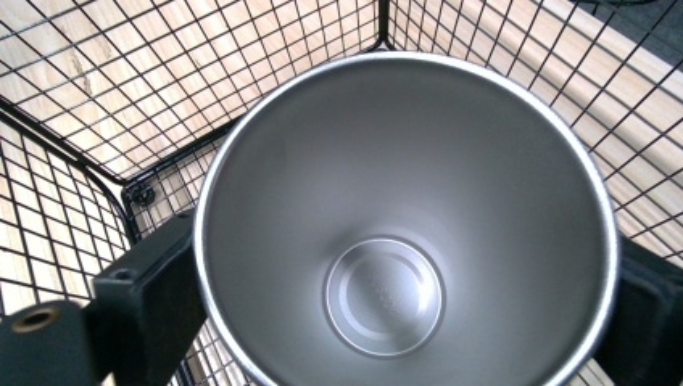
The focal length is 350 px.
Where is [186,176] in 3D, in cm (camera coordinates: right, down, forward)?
(-9.8, -1.1, 22.1)

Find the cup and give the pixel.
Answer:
[403,201]

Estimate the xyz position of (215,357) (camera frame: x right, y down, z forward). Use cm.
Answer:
(-6.3, 8.3, 17.4)

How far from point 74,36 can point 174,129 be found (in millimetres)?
153

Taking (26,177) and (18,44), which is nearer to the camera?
(26,177)

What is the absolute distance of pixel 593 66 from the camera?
0.757 feet

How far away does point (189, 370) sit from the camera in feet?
0.56

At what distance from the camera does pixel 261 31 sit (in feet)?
0.91

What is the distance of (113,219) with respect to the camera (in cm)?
21.2

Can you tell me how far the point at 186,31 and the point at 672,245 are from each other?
35.5 centimetres

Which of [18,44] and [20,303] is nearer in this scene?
[20,303]

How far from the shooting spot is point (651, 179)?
19.6 centimetres

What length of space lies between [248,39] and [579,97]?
23.8cm

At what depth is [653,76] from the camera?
0.22 meters

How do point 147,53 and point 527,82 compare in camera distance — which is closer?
point 527,82

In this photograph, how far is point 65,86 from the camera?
270 mm

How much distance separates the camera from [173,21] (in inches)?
11.51

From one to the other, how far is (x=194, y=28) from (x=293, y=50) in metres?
0.09
